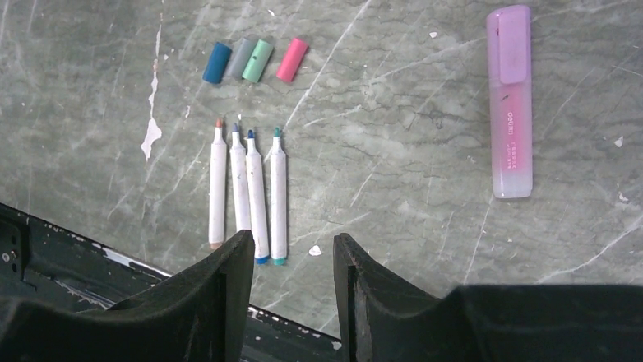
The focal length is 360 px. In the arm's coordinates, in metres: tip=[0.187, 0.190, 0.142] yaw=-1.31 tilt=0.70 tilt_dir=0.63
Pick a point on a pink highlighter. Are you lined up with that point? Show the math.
Pink highlighter: at (510, 20)
Spot straight below the gripper: (352, 183)
Gap right in the image ≈ 0.095 m
Gap up in the image ≈ 0.106 m
Image right, in the arm's axes = (cos(yaw), sin(yaw)) = (cos(-1.31), sin(-1.31)) = (0.258, -0.966)
Image up, in the arm's axes = (-sin(yaw), cos(yaw)) = (0.966, 0.258)
Move = gap right × image right + gap up × image up = 0.095 × (0.258, -0.966) + 0.106 × (0.966, 0.258) = (0.127, -0.064) m
New position = tip + move = (0.187, 0.190) + (0.127, -0.064) = (0.314, 0.126) m
Distance to move = √(0.127² + (-0.064)²) = 0.142 m
Lined up (within 0.02 m)? 0.142 ≥ 0.02, so no
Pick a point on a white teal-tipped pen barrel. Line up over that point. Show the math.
White teal-tipped pen barrel: at (278, 156)
Spot straight below the gripper: (352, 183)
Gap right in the image ≈ -0.057 m
Gap up in the image ≈ 0.019 m
Image right, in the arm's axes = (cos(yaw), sin(yaw)) = (cos(-1.31), sin(-1.31)) = (0.258, -0.966)
Image up, in the arm's axes = (-sin(yaw), cos(yaw)) = (0.966, 0.258)
Move = gap right × image right + gap up × image up = -0.057 × (0.258, -0.966) + 0.019 × (0.966, 0.258) = (0.004, 0.060) m
New position = tip + move = (0.187, 0.190) + (0.004, 0.060) = (0.191, 0.250) m
Distance to move = √(0.004² + 0.060²) = 0.060 m
Lined up before moving (within 0.02 m)? 0.060 ≥ 0.02, so no
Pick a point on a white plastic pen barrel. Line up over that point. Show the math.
White plastic pen barrel: at (217, 164)
Spot straight below the gripper: (352, 183)
Gap right in the image ≈ -0.111 m
Gap up in the image ≈ 0.011 m
Image right, in the arm's axes = (cos(yaw), sin(yaw)) = (cos(-1.31), sin(-1.31)) = (0.258, -0.966)
Image up, in the arm's axes = (-sin(yaw), cos(yaw)) = (0.966, 0.258)
Move = gap right × image right + gap up × image up = -0.111 × (0.258, -0.966) + 0.011 × (0.966, 0.258) = (-0.018, 0.110) m
New position = tip + move = (0.187, 0.190) + (-0.018, 0.110) = (0.169, 0.300) m
Distance to move = √((-0.018)² + 0.110²) = 0.111 m
Lined up before moving (within 0.02 m)? 0.111 ≥ 0.02, so no
